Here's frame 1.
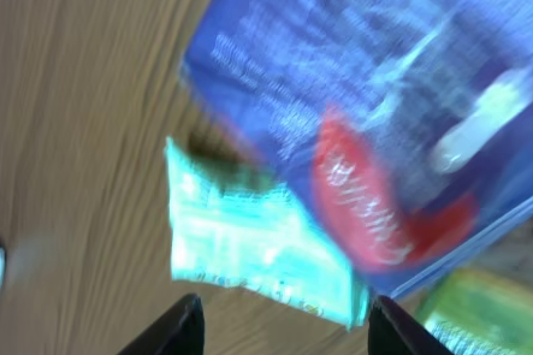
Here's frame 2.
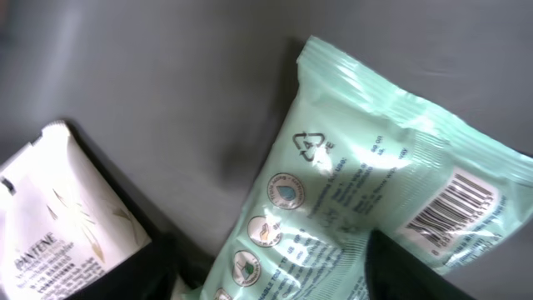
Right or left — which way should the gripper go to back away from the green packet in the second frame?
left
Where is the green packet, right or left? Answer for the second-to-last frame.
right
